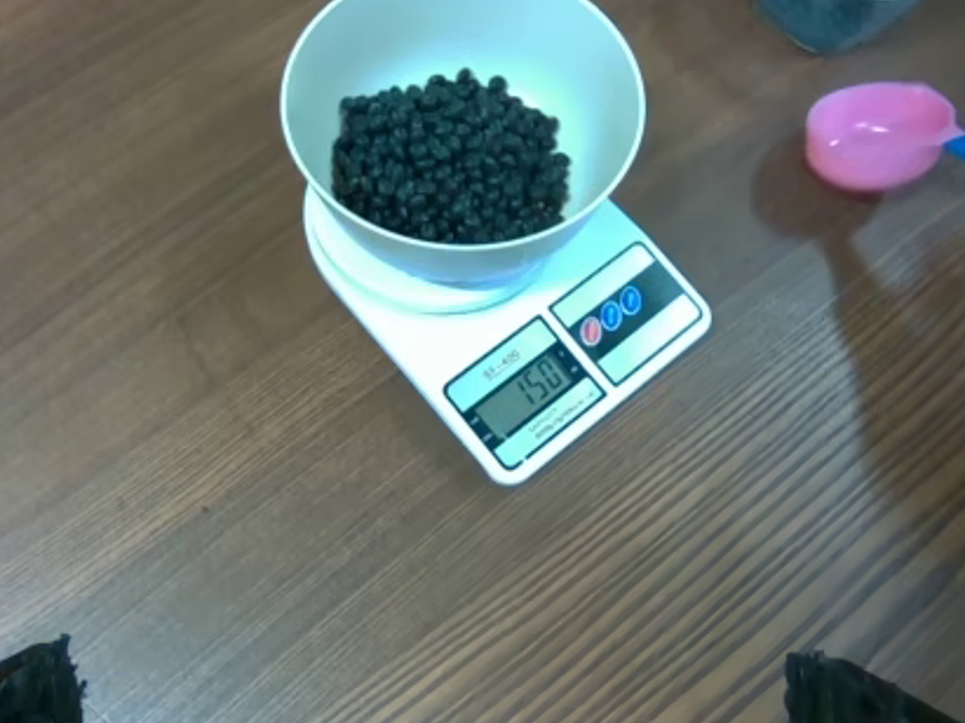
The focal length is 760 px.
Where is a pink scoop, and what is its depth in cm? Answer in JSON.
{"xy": [883, 125], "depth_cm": 43.0}
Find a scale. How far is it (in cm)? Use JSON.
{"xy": [524, 355], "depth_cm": 39.4}
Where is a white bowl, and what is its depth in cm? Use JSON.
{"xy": [383, 41], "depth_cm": 39.2}
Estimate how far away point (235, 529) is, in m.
0.386
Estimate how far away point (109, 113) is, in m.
0.467
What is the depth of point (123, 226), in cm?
44.1
